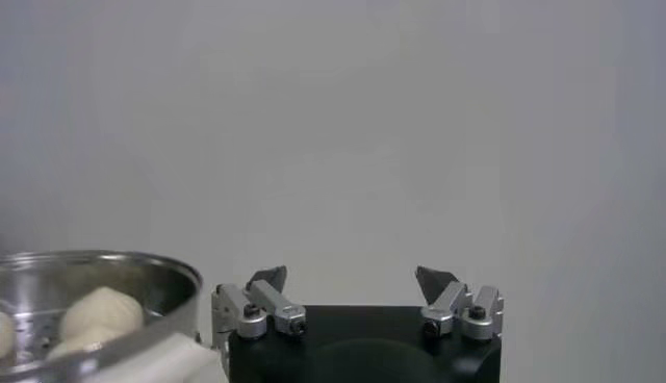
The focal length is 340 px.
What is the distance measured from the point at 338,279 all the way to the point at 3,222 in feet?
2.921

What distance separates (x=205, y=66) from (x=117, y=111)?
258mm

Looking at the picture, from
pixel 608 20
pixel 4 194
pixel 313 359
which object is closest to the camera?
pixel 313 359

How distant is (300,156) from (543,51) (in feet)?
1.227

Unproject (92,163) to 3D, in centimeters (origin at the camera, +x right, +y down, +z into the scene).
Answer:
(-55.8, -6.6, 77.0)

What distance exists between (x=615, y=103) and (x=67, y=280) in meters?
0.709

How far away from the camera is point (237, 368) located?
5.03 inches

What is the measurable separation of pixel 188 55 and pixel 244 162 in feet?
0.827

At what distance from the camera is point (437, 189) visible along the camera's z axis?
48.4 cm

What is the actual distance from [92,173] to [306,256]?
568 mm

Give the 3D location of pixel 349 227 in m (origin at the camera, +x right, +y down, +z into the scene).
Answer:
(0.019, 0.054, 0.535)

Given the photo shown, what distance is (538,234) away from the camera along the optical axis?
0.439 meters

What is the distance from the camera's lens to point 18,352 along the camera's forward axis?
336mm

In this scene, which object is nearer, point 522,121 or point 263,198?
point 522,121

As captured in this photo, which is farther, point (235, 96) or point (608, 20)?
point (235, 96)

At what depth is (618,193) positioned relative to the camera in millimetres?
407

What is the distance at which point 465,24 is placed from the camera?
0.469m

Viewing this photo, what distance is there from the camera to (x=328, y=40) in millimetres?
547

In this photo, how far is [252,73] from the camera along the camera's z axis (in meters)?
0.604

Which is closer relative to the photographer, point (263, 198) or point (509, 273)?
point (509, 273)

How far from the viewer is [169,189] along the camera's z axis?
682mm

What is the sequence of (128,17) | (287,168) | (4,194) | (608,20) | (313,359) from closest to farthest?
1. (313,359)
2. (608,20)
3. (287,168)
4. (128,17)
5. (4,194)

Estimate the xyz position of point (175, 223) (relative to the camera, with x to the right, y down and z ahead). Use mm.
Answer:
(-321, 60, 675)
